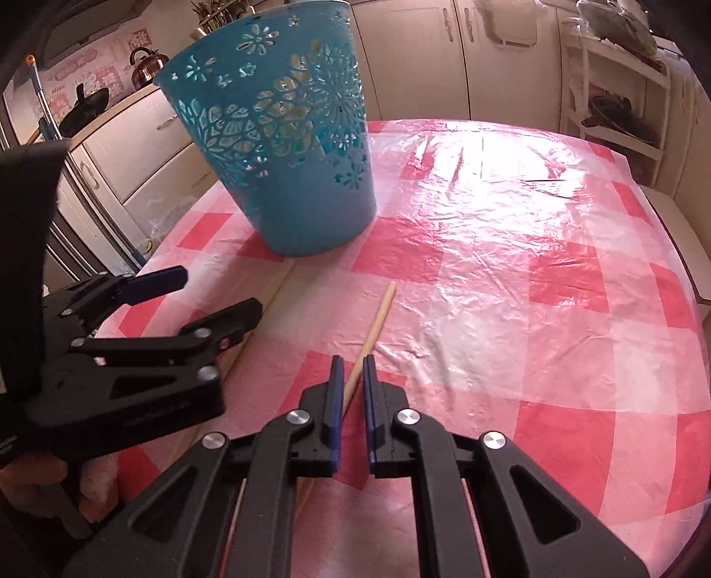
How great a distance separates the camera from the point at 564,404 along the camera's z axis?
0.090m

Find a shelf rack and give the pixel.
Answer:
(622, 102)

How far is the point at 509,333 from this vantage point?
12.1cm

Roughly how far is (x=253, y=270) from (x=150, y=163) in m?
1.100

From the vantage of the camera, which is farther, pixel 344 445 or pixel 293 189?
pixel 293 189

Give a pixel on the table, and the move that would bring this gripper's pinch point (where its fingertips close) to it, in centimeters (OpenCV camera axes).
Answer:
[555,276], offset (11.8, -4.9, 0.2)

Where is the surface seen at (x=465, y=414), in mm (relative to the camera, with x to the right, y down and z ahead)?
(48, 51, 105)

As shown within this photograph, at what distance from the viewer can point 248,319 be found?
140 mm

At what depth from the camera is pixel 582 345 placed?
0.102 metres

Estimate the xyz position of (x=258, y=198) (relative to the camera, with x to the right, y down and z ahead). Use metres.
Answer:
(-0.059, -0.060, 0.150)

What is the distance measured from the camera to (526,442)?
87 millimetres

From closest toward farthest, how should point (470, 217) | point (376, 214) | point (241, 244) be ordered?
1. point (470, 217)
2. point (376, 214)
3. point (241, 244)

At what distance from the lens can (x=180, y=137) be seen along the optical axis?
87.4cm

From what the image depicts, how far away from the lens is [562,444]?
0.261 ft

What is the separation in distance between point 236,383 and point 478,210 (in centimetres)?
19.9

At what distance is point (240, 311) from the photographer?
0.133m

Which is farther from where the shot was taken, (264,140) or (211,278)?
(211,278)

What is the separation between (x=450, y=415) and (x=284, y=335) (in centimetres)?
10.1

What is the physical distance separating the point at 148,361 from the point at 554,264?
21.5 centimetres
